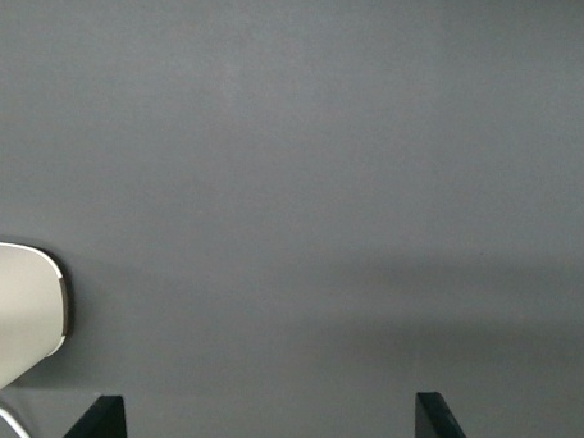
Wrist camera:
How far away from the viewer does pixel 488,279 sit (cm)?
Roughly 52.7 centimeters.
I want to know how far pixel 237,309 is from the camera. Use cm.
Roughly 55.9 centimeters.
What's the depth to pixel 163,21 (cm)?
Roughly 51.8 centimeters.
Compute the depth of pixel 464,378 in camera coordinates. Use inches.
Roughly 21.5 inches.
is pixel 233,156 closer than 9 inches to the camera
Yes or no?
No.
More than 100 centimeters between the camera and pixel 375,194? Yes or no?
No.
